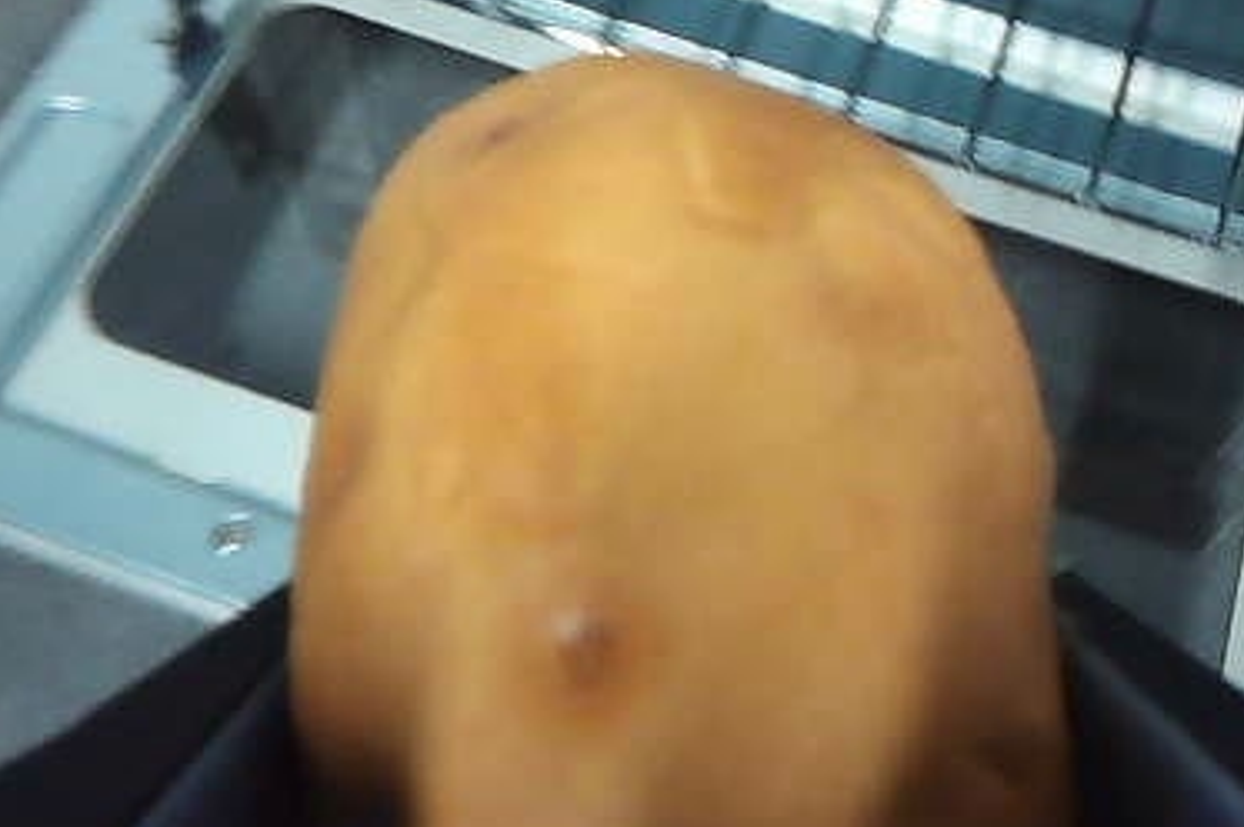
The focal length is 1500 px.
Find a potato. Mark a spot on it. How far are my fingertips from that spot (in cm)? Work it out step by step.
Where the fingertips would meet: at (722, 666), depth ≈ 12.3 cm
Potato: at (685, 575), depth ≈ 8.5 cm
Forward = object depth − fingertip depth = 8.5 − 12.3 = -3.8 cm
Right of the fingertips ≈ -0.2 cm
Down from the fingertips ≈ -1.4 cm
Straight-line distance = √(forward² + right² + down²) = √((-3.8)² + (-0.2)² + (-1.4)²) = 4.1 cm
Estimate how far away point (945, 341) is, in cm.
9.8
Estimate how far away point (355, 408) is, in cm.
9.8
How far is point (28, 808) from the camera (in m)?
0.086
